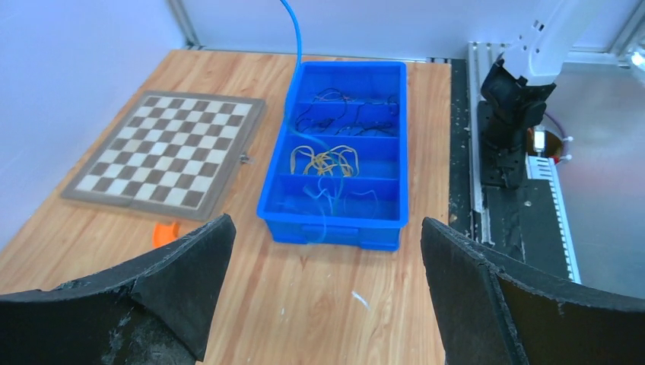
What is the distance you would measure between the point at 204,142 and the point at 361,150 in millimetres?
291

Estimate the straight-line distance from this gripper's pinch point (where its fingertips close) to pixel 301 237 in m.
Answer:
0.340

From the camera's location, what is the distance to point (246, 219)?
533 mm

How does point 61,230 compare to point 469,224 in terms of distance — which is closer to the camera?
point 469,224

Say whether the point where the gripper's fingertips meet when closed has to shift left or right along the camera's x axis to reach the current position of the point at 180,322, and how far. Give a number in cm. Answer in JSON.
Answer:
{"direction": "left", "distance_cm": 4.2}

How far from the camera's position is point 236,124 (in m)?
0.632

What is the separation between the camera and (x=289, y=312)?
441 millimetres

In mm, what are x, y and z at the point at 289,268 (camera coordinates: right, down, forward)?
(-57, 121, 478)

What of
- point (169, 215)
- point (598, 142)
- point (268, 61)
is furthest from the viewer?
point (268, 61)

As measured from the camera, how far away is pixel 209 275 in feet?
0.391

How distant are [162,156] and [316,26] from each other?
0.489 meters

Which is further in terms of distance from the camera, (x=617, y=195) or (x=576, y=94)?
(x=576, y=94)

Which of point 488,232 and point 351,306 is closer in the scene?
point 351,306

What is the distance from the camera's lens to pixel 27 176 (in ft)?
1.843

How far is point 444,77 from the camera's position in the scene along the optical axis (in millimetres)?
701

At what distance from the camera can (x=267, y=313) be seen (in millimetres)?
443

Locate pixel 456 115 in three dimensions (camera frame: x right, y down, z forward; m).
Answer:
(0.256, -0.141, 0.654)

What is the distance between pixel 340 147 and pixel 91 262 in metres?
0.435

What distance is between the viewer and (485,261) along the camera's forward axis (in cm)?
9.4

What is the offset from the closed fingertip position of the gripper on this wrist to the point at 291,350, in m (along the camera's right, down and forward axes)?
(-0.045, 0.191, 0.265)

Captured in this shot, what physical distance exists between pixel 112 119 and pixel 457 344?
32.18 inches

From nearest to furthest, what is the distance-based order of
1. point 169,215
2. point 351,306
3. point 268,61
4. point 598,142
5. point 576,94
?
point 351,306 < point 169,215 < point 598,142 < point 576,94 < point 268,61

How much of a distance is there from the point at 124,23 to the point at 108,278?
2.735ft

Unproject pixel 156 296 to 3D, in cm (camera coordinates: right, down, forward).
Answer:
(-4.3, 2.8, 8.2)

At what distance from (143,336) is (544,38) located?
502mm

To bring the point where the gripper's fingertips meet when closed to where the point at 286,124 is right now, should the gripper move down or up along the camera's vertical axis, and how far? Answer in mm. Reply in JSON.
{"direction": "up", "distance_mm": 116}

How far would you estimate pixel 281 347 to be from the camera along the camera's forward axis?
0.416m
